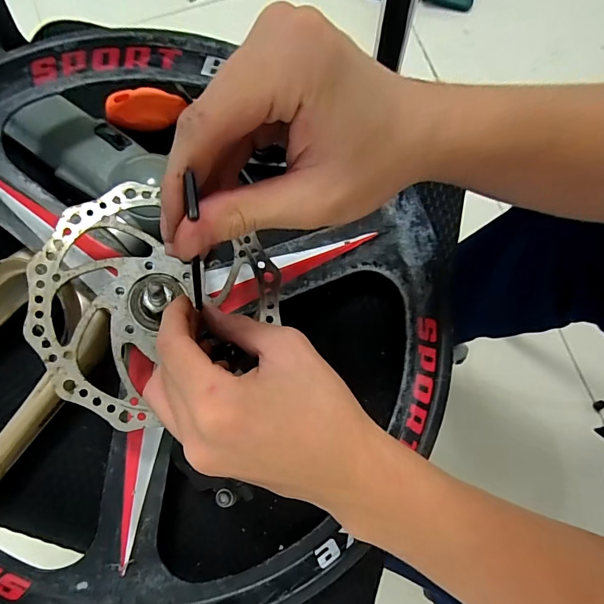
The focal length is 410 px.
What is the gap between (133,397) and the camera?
0.746 feet

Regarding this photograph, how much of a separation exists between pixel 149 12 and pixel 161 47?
0.964 metres

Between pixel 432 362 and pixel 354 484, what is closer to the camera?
pixel 354 484

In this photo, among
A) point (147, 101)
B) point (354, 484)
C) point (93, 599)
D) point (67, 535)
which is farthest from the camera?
point (147, 101)

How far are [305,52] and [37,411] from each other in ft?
0.857

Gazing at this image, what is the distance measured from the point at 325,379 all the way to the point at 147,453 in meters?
0.137

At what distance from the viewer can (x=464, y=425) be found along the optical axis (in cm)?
87.3

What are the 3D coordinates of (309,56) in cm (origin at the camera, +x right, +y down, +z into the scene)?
(0.0, -7.8, 15.3)

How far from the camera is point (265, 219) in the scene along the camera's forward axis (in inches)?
6.99

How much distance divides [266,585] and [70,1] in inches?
51.53

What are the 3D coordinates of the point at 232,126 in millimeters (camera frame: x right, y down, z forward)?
(-26, -60, 157)

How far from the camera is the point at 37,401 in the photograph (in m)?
0.254

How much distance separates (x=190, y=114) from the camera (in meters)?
0.153

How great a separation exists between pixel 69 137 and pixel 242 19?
0.911 m

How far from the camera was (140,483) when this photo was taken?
0.243m

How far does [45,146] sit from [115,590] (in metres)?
0.342

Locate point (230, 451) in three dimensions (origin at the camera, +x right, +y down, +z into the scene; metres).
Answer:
(-0.032, 0.066, 0.169)

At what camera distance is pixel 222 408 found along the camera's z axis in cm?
16.3

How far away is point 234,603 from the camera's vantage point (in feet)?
0.768

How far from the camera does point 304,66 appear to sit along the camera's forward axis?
0.153 metres

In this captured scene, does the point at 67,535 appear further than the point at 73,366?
Yes

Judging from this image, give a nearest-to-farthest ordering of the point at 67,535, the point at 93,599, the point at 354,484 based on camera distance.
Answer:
the point at 354,484, the point at 93,599, the point at 67,535
